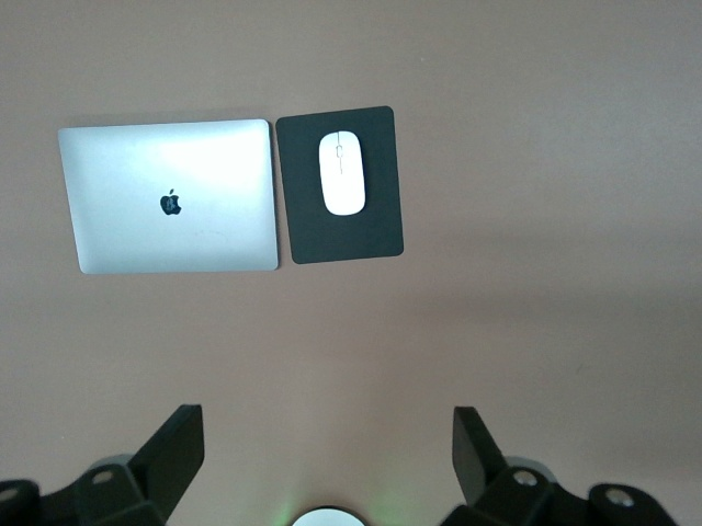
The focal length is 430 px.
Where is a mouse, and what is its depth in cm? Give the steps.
Position in the image: (342, 175)
Opposite edges: (338, 132), (345, 215)
Span in the image = sqrt((345 - 338)**2 + (215 - 132)**2) = 83 px
Physical span ~ 11.3 cm
Distance from the camera = focal length * physical span / span in the image = 430 * 11.3 / 83 = 58.5 cm
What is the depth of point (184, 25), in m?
0.57
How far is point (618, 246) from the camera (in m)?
0.60
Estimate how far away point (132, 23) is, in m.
0.57
